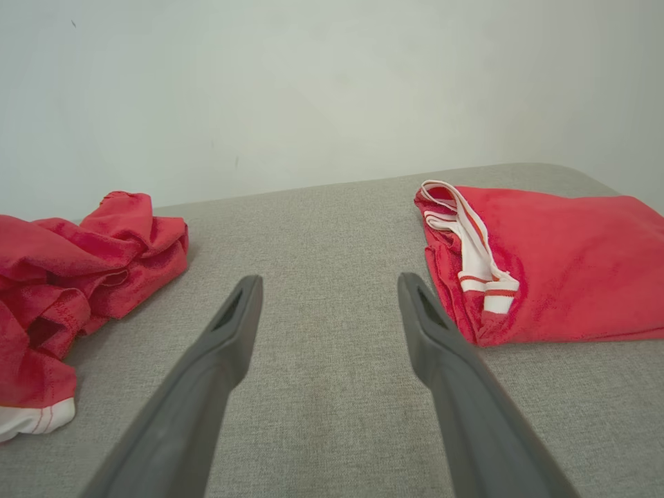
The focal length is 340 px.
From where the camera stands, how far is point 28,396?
0.598 ft

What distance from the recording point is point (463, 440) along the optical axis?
61 millimetres

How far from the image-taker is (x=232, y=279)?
28.0 centimetres

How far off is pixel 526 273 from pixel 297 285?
0.161 metres

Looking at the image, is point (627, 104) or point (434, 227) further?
point (627, 104)

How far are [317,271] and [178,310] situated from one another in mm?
111

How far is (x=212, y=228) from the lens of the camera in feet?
1.211

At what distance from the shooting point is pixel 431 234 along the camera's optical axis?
0.953 feet

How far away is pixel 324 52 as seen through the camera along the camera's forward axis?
0.550 metres

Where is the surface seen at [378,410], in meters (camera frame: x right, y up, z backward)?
(0.025, -0.088, -0.177)

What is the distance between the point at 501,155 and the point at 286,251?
51.0cm

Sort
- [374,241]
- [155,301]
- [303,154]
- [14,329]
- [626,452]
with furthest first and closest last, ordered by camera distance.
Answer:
1. [303,154]
2. [374,241]
3. [155,301]
4. [14,329]
5. [626,452]

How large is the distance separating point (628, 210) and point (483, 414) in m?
0.314

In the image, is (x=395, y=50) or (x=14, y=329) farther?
(x=395, y=50)

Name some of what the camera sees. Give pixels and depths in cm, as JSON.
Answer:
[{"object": "crumpled garment", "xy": [23, 303], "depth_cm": 19.9}]

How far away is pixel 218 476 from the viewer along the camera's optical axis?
0.160m

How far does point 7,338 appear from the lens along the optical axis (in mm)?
180

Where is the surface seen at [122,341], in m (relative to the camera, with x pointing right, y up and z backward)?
(-0.149, -0.066, -0.237)
